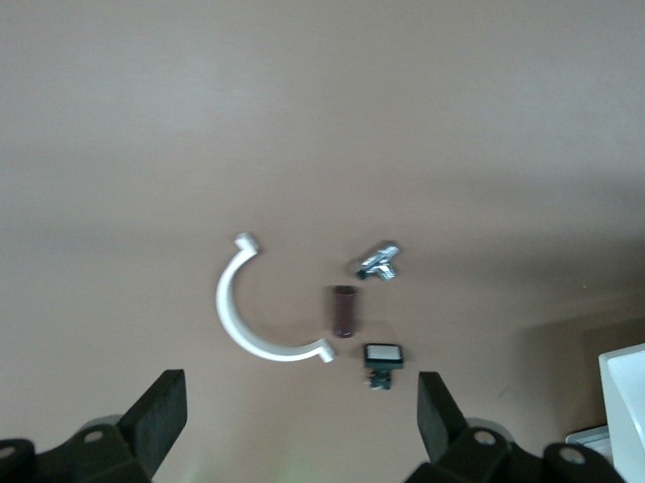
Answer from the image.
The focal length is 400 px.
Prompt: how much farther is pixel (x=367, y=290) compared to pixel (x=492, y=68)
No need to be exact. Use a full sentence.
Response: Pixel (x=367, y=290) is more remote from the camera than pixel (x=492, y=68) by 0.08 m.

Prompt: Depth to pixel (x=380, y=194), please. No need to be exact. Tell me briefly.
Response: The image puts pixel (x=380, y=194) at a depth of 0.47 m.

Prompt: Distance of pixel (x=410, y=126) from the lens? No need to be exact. Tell me briefly.
Response: The camera depth at pixel (x=410, y=126) is 0.45 m.

